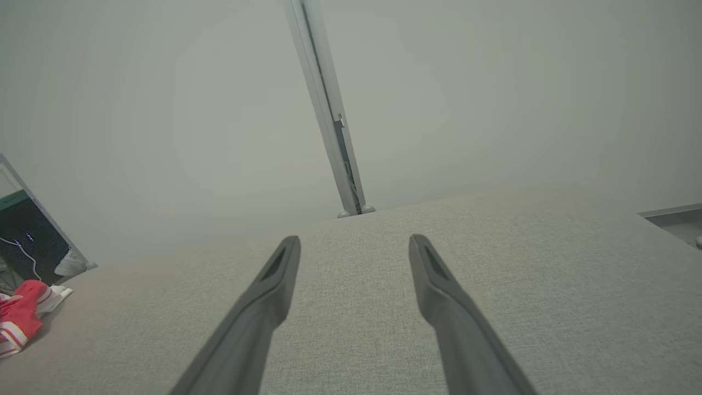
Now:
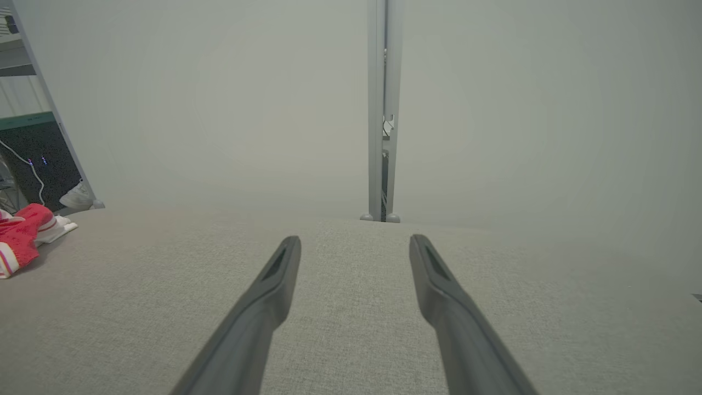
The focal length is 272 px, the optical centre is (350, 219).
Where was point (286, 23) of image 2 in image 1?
[218, 54]
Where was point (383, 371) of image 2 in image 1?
[348, 344]
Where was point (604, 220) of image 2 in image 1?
[560, 161]
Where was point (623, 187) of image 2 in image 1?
[569, 127]
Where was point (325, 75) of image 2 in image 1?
[267, 93]
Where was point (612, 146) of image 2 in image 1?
[548, 92]
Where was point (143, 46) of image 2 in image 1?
[92, 108]
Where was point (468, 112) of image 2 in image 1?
[408, 94]
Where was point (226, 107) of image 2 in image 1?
[185, 145]
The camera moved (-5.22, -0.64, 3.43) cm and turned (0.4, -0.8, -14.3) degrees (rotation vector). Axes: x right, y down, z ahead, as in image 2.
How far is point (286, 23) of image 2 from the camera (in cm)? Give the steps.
Match in image 1: (218, 54)
Lens distortion: small
Corrected for the turn = (218, 54) rotated by (-0.4, 0.8, 14.3) degrees = (267, 31)
Disparity in x = 267 - 286 = -19 px
Pixels from centre = 267 - 350 = -83 px
Depth = (focal length * move right - pixels from centre * move ahead) / disparity = (272 * (-5.22) - (-83) * 3.43) / (-19) = (-1419.84 - (-284.69)) / (-19) = -1135.15 / (-19) = 59.7 cm
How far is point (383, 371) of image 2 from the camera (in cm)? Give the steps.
Match in image 1: (348, 344)
Lens distortion: small
Corrected for the turn = (348, 344) rotated by (-0.4, 0.8, 14.3) degrees = (321, 342)
Disparity in x = 321 - 383 = -62 px
Pixels from centre = 321 - 350 = -29 px
Depth = (focal length * move right - pixels from centre * move ahead) / disparity = (272 * (-5.22) - (-29) * 3.43) / (-62) = (-1419.84 - (-99.47)) / (-62) = -1320.37 / (-62) = 21.3 cm
